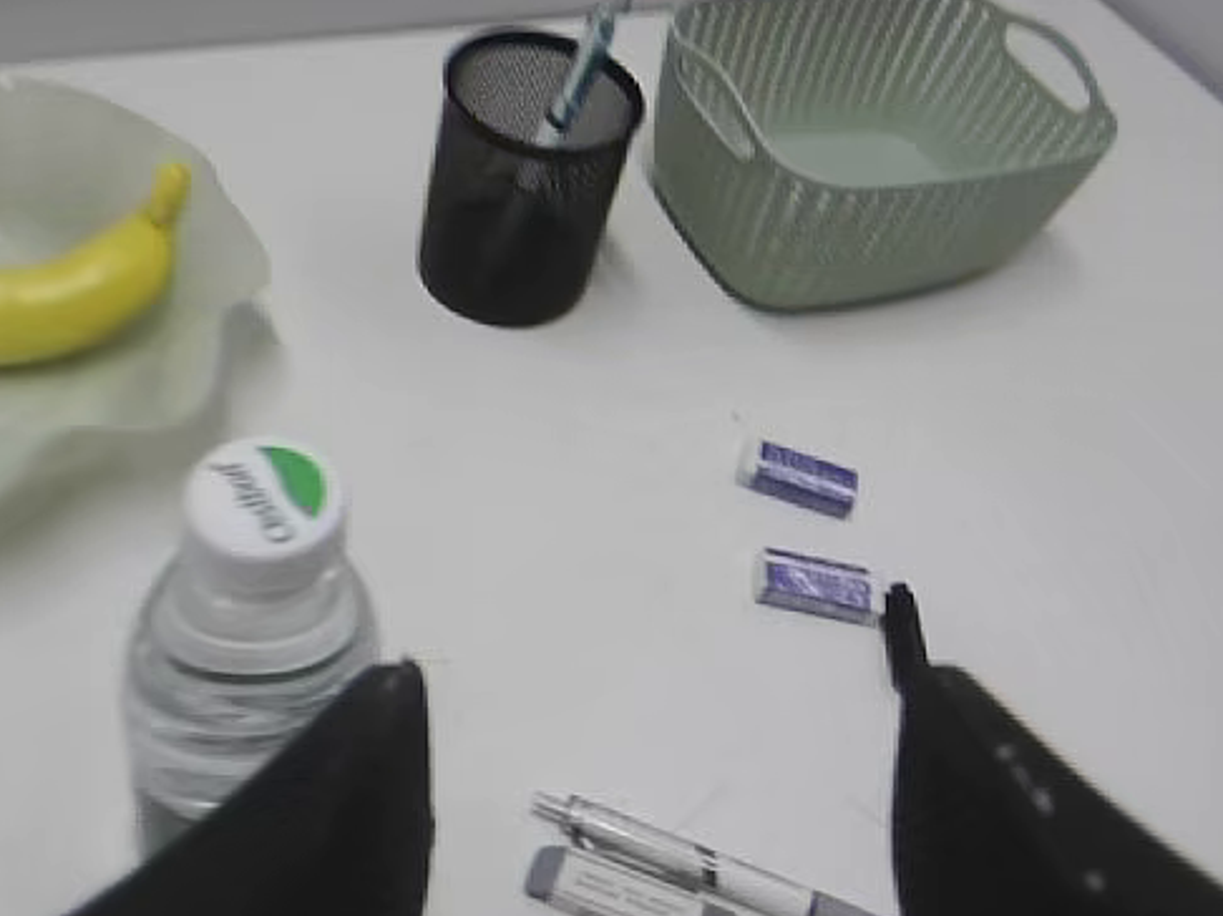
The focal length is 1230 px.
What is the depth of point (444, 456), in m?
0.48
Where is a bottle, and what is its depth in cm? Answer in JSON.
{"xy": [257, 627], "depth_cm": 25.6}
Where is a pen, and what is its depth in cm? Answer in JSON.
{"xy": [597, 829], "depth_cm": 39.0}
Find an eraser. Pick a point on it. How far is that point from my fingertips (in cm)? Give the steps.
Where the fingertips would meet: pixel (663, 783), depth ≈ 12.0 cm
Eraser: pixel (793, 476), depth ≈ 49.7 cm
Forward = object depth - fingertip depth = 49.7 - 12.0 = 37.7 cm
Right of the fingertips ≈ 6.1 cm
Down from the fingertips ≈ -1.2 cm
Distance = √(forward² + right² + down²) = √(37.7² + 6.1² + (-1.2)²) = 38.2 cm
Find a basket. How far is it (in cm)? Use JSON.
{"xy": [861, 149], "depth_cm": 68.4}
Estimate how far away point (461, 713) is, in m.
0.41
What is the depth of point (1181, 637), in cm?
50.5
